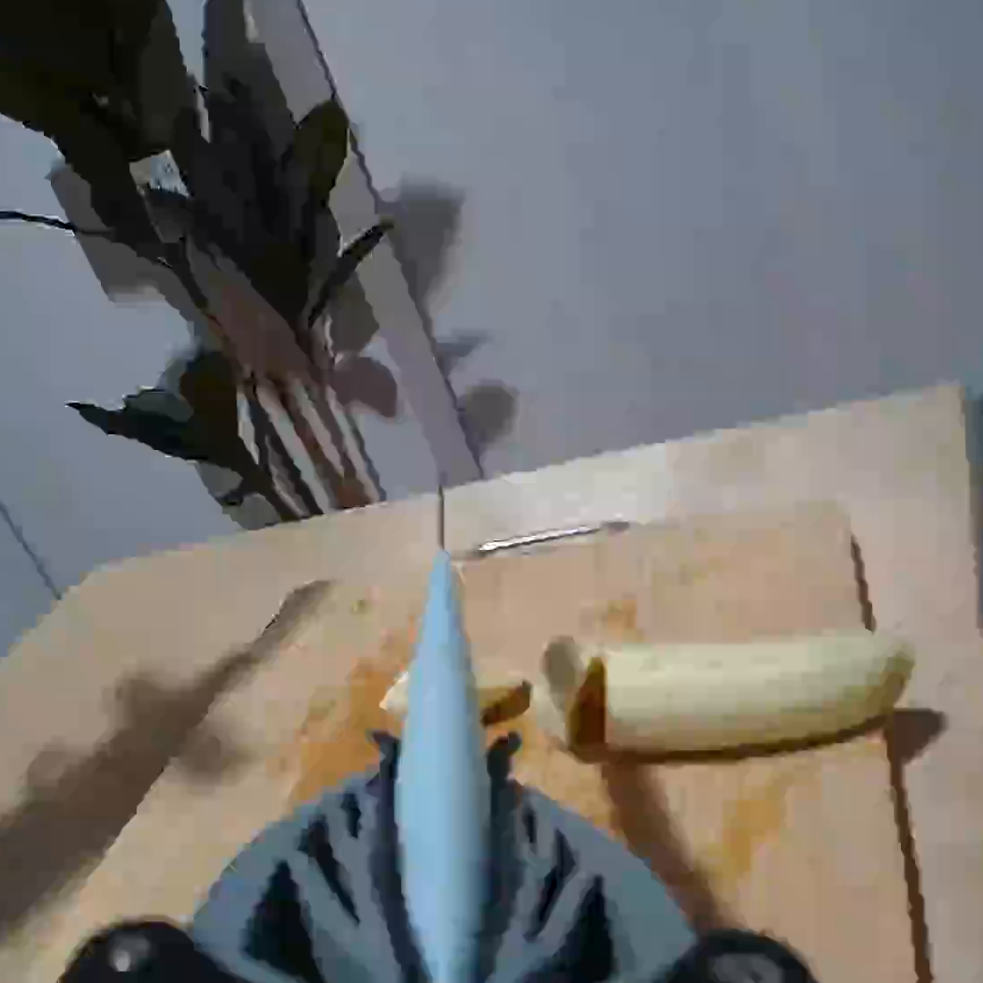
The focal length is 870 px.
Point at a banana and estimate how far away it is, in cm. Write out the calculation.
Location: (730, 691)
Edges: (725, 643), (728, 749)
Apparent size = √((728 - 725)² + (749 - 643)²) = 106 px
Actual size ≈ 2.9 cm
Distance from the camera = focal length · actual size / apparent size = 870 · 2.9 / 106 = 23.8 cm
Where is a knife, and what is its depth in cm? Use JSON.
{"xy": [442, 744], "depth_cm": 10.8}
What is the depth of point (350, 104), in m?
1.480
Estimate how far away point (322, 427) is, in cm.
154.5
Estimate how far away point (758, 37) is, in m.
1.260
